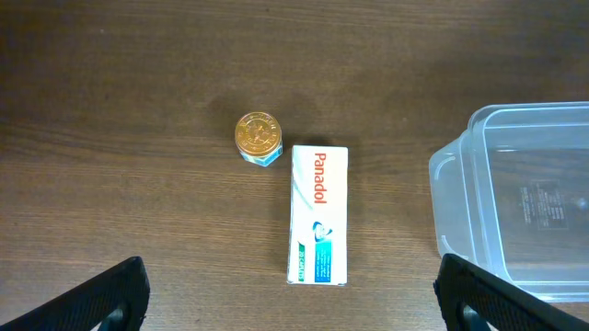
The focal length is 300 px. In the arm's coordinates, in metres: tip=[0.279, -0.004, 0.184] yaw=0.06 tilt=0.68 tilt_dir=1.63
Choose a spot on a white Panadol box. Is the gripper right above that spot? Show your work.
White Panadol box: at (317, 254)
Spot straight below the gripper: (293, 249)
Offset right in the picture ≈ 0.021 m
Offset up in the picture ≈ -0.003 m
Picture right, in the arm's axes = (cos(yaw), sin(yaw)) = (cos(0.06), sin(0.06)) = (0.998, 0.060)
Picture up, in the arm's axes = (-sin(yaw), cos(yaw)) = (-0.060, 0.998)
Move = offset right * picture right + offset up * picture up = 0.021 * (0.998, 0.060) + (-0.003) * (-0.060, 0.998) = (0.021, -0.002) m
Target = tip + move = (0.279, -0.004) + (0.021, -0.002) = (0.300, -0.006) m
Distance to move = sqrt(0.021^2 + (-0.002)^2) = 0.021 m
Lined up (within 0.02 m)? 0.021 >= 0.02, so no
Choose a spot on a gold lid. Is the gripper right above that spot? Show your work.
Gold lid: at (259, 133)
Spot straight below the gripper: (293, 249)
Offset right in the picture ≈ -0.030 m
Offset up in the picture ≈ 0.095 m
Picture right, in the arm's axes = (cos(yaw), sin(yaw)) = (cos(0.06), sin(0.06)) = (0.998, 0.060)
Picture up, in the arm's axes = (-sin(yaw), cos(yaw)) = (-0.060, 0.998)
Move = offset right * picture right + offset up * picture up = -0.030 * (0.998, 0.060) + 0.095 * (-0.060, 0.998) = (-0.036, 0.093) m
Target = tip + move = (0.279, -0.004) + (-0.036, 0.093) = (0.243, 0.089) m
Distance to move = sqrt((-0.036)^2 + 0.093^2) = 0.100 m
Lined up (within 0.02 m)? 0.100 >= 0.02, so no
